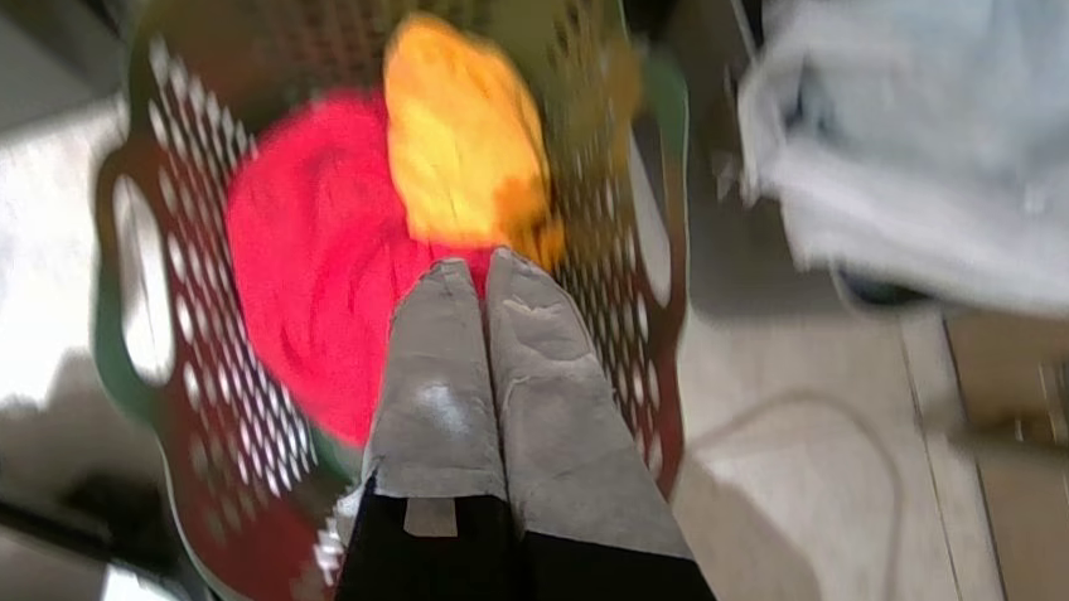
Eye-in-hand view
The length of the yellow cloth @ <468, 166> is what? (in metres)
0.160m

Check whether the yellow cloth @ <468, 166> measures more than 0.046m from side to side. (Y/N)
Y

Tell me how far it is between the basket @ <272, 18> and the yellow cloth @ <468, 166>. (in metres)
0.169m

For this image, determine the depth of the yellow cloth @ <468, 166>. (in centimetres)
59.1cm

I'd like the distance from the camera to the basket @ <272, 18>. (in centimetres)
51.5cm

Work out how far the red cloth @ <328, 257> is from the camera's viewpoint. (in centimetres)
57.6cm

